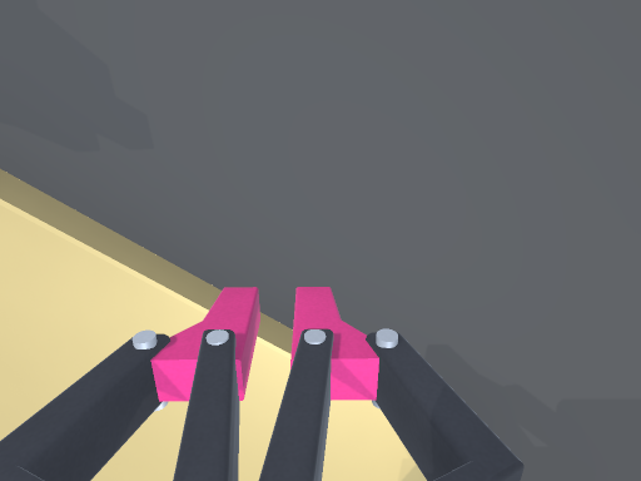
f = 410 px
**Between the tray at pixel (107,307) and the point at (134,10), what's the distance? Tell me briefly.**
About 115 mm apart.

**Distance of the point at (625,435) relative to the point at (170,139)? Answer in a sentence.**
I get 265 mm.

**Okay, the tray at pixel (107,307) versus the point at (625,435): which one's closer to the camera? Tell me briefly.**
The tray at pixel (107,307), by the look of it.

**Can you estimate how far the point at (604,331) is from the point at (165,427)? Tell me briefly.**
212 mm

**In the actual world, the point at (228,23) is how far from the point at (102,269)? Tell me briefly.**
Best guess: 108 mm.

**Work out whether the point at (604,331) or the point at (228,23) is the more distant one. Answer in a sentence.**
The point at (604,331) sits farther back.

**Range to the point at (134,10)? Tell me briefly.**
144 mm.

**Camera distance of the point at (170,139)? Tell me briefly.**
Roughly 158 mm.

